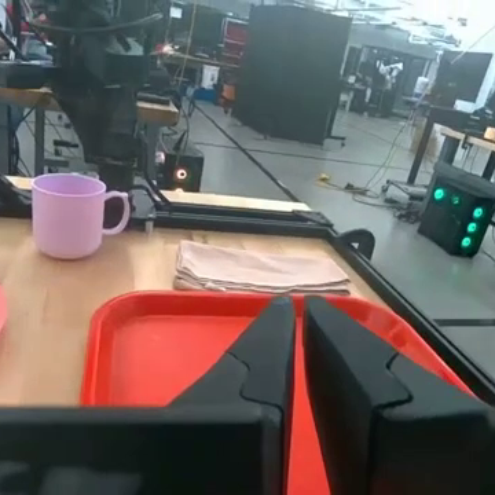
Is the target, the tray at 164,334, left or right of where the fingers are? left
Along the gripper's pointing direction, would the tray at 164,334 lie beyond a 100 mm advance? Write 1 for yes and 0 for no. 1
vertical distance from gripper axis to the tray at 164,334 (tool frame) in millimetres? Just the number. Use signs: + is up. -186
